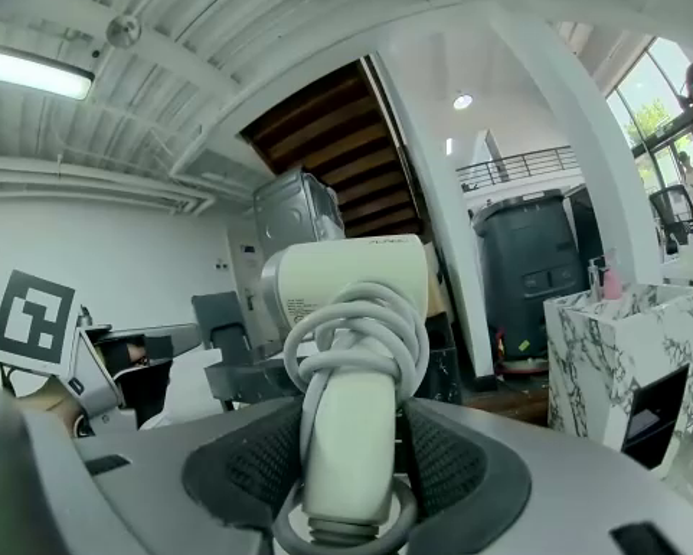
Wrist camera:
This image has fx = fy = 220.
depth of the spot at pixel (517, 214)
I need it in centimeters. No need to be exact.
100
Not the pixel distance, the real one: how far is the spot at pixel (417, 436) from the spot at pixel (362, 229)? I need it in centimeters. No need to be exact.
286
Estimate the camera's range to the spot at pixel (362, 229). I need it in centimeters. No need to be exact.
284
